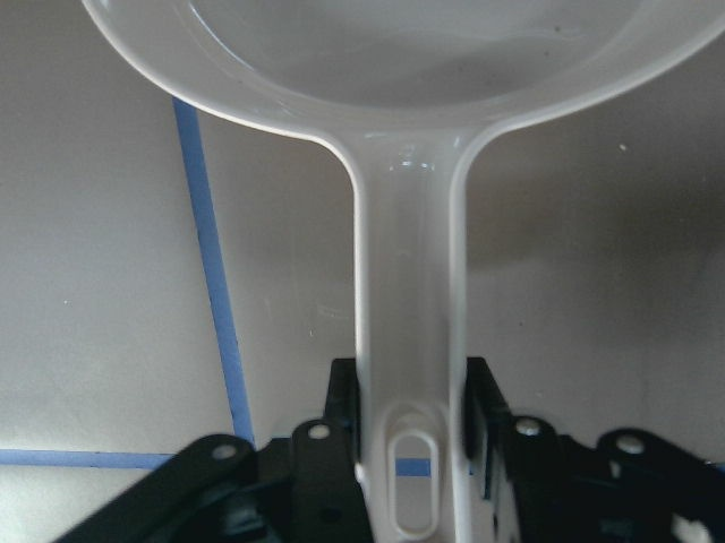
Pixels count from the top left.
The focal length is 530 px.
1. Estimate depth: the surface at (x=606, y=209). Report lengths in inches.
8 in
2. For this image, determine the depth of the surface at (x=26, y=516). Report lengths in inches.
12 in
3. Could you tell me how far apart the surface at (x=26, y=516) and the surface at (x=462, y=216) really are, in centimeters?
31 cm
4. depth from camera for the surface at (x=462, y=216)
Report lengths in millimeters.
153 mm
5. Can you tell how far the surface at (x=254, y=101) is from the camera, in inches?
8 in
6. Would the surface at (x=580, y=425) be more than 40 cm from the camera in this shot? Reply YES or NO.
NO
